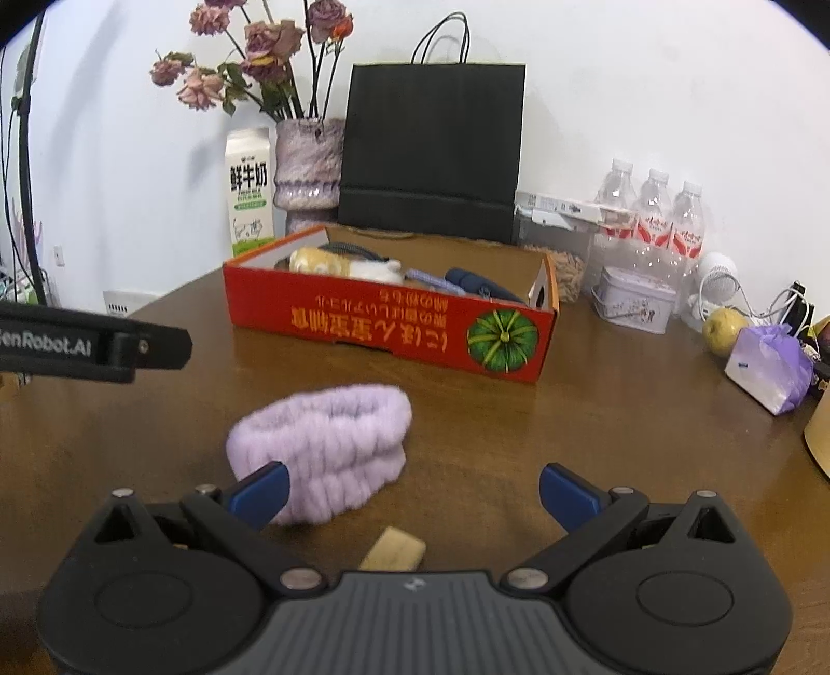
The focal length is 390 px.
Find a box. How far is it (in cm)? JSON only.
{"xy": [499, 338], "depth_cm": 30.7}
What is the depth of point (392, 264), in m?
0.42
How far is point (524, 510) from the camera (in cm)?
20.9
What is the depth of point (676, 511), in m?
0.07
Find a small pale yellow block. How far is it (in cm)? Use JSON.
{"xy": [396, 552], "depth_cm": 16.9}
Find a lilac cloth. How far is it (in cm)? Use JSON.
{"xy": [338, 441], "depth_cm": 17.9}
